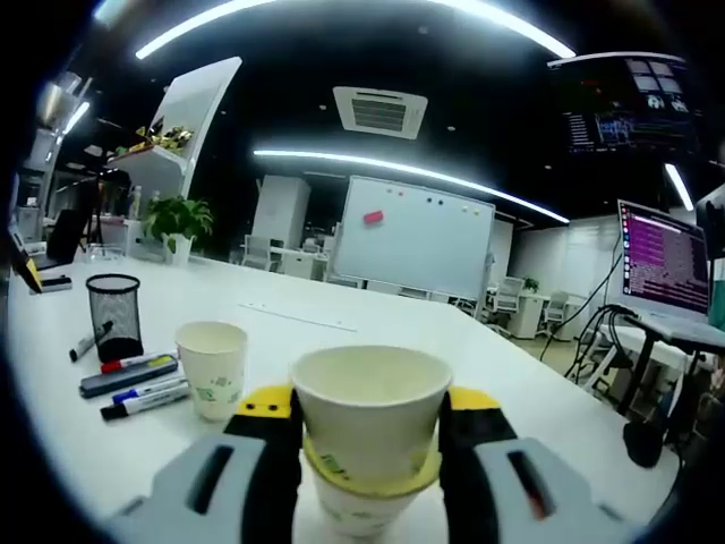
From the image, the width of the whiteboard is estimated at 57.7 centimetres.
